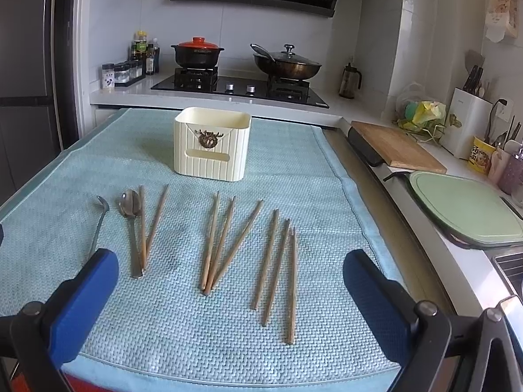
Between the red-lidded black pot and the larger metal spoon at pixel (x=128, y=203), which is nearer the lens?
Weighing the larger metal spoon at pixel (x=128, y=203) against the red-lidded black pot for camera distance, the nearer is the larger metal spoon.

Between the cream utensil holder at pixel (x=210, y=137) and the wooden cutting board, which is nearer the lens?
Weighing the wooden cutting board against the cream utensil holder at pixel (x=210, y=137) for camera distance, the nearer is the cream utensil holder.

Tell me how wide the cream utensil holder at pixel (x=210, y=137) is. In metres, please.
The cream utensil holder at pixel (x=210, y=137) measures 0.158 metres across.

